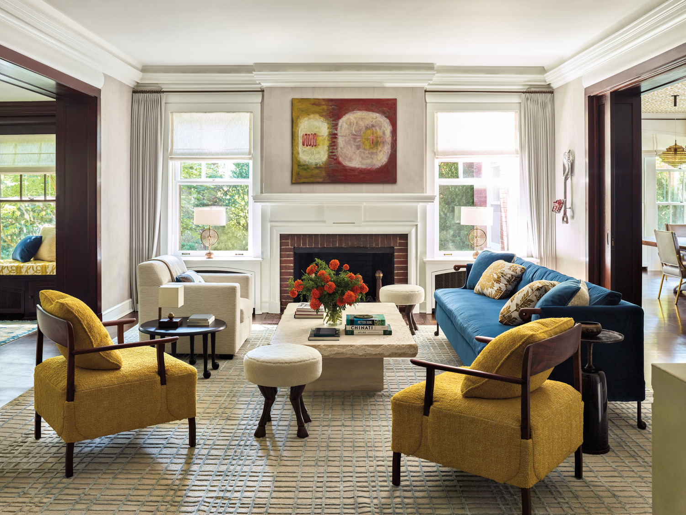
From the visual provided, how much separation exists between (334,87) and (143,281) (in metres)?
3.36

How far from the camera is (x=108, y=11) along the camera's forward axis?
4569mm

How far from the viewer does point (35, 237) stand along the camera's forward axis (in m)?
6.53

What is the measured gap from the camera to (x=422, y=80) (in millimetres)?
6368

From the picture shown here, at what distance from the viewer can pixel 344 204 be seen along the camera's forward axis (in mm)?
6469

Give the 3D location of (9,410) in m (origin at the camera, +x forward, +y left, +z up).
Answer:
(3.38, 2.15, -0.98)

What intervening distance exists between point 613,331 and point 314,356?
1746 millimetres

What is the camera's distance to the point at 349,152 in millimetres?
6457

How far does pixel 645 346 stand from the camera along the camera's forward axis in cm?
498

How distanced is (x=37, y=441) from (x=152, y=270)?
6.23ft

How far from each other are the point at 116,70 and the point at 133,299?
270cm

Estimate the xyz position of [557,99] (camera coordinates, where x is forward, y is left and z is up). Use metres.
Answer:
(6.54, -2.66, 1.96)

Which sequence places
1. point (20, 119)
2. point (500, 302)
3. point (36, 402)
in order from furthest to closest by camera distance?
point (20, 119) → point (500, 302) → point (36, 402)

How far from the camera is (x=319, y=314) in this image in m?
4.26

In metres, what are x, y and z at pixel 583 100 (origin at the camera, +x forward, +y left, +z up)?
(5.86, -2.68, 1.75)

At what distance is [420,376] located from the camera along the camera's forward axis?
13.3ft

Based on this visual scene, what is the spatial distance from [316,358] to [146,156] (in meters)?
4.60

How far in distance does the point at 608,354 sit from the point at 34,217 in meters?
7.11

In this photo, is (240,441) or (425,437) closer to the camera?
(425,437)

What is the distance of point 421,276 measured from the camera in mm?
6661

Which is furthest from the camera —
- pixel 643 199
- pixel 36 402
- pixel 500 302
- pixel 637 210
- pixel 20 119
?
pixel 643 199

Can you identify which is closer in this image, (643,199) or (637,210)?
(637,210)
